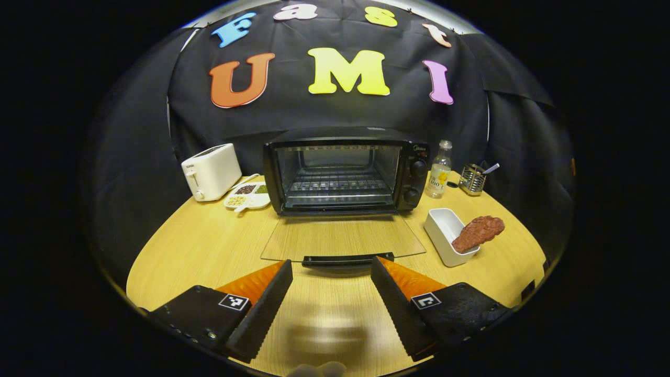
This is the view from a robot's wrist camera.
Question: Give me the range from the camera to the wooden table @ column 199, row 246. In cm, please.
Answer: ~25.6 centimetres

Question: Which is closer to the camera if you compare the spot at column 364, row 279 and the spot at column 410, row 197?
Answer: The spot at column 364, row 279

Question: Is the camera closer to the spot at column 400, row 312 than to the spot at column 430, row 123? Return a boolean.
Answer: True

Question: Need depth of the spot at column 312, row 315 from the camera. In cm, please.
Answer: ~16.4 centimetres

